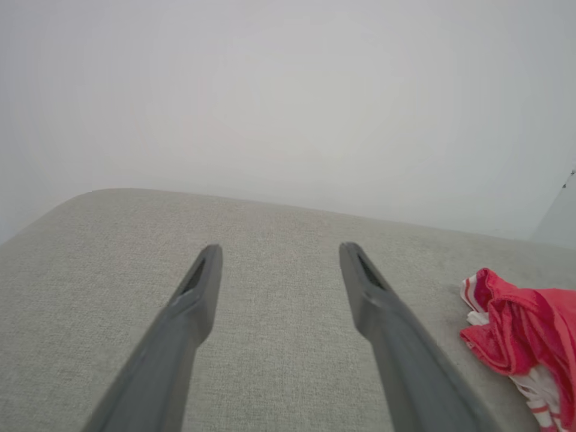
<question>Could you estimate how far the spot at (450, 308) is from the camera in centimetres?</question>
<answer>About 31.8 cm</answer>
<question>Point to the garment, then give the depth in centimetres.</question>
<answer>(559, 342), 21.4 cm</answer>
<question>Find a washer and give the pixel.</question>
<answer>Not visible</answer>
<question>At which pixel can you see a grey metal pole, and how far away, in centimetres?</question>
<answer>Grey metal pole not found</answer>
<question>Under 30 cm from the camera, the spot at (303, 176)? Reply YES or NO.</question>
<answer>NO</answer>
